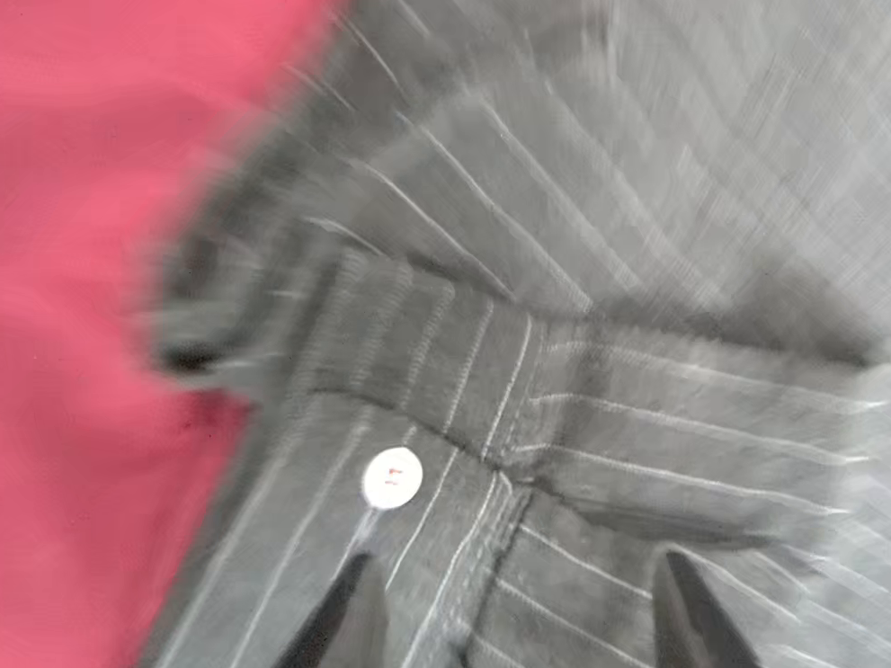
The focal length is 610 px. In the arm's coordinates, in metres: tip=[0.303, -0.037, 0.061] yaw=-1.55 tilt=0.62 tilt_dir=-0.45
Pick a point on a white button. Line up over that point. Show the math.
White button: pixel (393, 469)
Spot straight below the gripper: (454, 504)
Offset right in the picture ≈ -0.014 m
Offset up in the picture ≈ 0.008 m
Picture right, in the arm's axes = (cos(yaw), sin(yaw)) = (cos(-1.55), sin(-1.55)) = (0.021, -1.000)
Picture up, in the arm's axes = (-sin(yaw), cos(yaw)) = (1.000, 0.021)
Move = offset right × picture right + offset up × picture up = -0.014 × (0.021, -1.000) + 0.008 × (1.000, 0.021) = (0.008, 0.014) m
Goal = tip + move = (0.303, -0.037) + (0.008, 0.014) = (0.311, -0.023) m
Length of the move = √(0.008² + 0.014²) = 0.016 m
Lined up before moving (within 0.02 m)? 0.016 < 0.02, so yes
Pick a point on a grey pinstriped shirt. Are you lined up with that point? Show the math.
Grey pinstriped shirt: pixel (717, 222)
Spot straight below the gripper: (454, 504)
Offset right in the picture ≈ 0.073 m
Offset up in the picture ≈ 0.061 m
Picture right, in the arm's axes = (cos(yaw), sin(yaw)) = (cos(-1.55), sin(-1.55)) = (0.021, -1.000)
Picture up, in the arm's axes = (-sin(yaw), cos(yaw)) = (1.000, 0.021)
Move = offset right × picture right + offset up × picture up = 0.073 × (0.021, -1.000) + 0.061 × (1.000, 0.021) = (0.063, -0.072) m
Goal = tip + move = (0.303, -0.037) + (0.063, -0.072) = (0.366, -0.109) m
Length of the move = √(0.063² + (-0.072)²) = 0.096 m
Lined up (within 0.02 m)? 0.096 ≥ 0.02, so no
